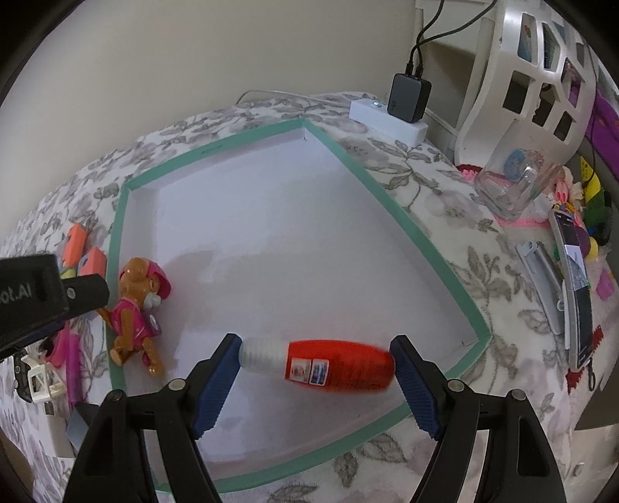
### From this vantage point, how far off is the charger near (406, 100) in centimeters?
approx. 23.2 centimeters

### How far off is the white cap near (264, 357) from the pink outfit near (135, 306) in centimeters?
approx. 9.7 centimeters

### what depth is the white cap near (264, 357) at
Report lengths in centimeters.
approx. 10.2 centimeters

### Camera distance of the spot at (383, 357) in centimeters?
approx. 10.0 centimeters

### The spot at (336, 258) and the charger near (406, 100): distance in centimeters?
approx. 24.3 centimeters

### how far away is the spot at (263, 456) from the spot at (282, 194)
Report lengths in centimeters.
approx. 20.9 centimeters

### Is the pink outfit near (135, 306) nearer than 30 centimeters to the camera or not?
yes

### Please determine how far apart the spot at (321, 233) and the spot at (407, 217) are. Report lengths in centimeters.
approx. 6.8 centimeters

